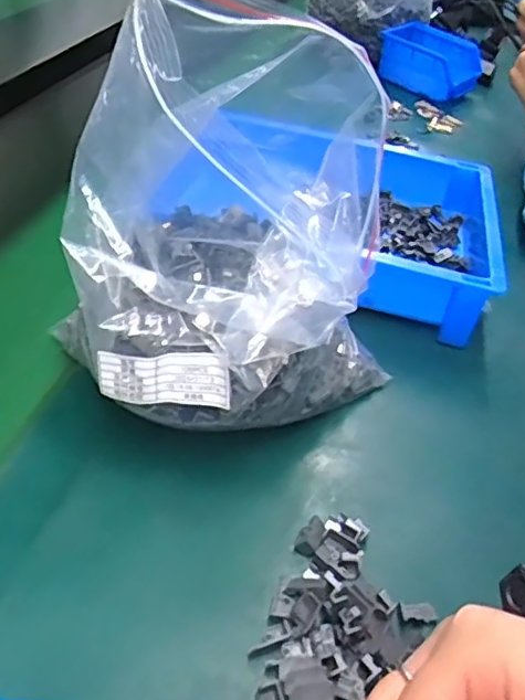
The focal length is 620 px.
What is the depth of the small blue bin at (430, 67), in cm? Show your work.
Endpoints: (381, 34), (481, 74)
Physical size ≈ 16.7 cm
Size in the image = √((481 − 381)² + (74 − 34)²) = 108 px
Depth = focal length × physical size / size in the image = 620 × 16.7 / 108 = 95.9 cm
